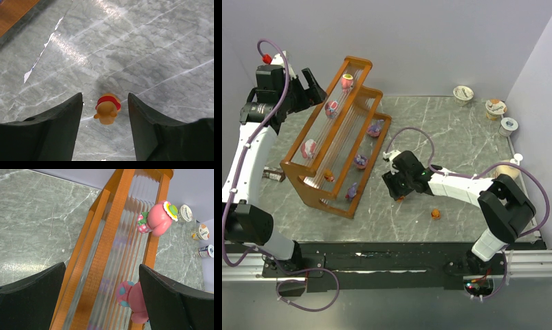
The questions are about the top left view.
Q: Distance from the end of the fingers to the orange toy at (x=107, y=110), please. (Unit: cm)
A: 1.7 centimetres
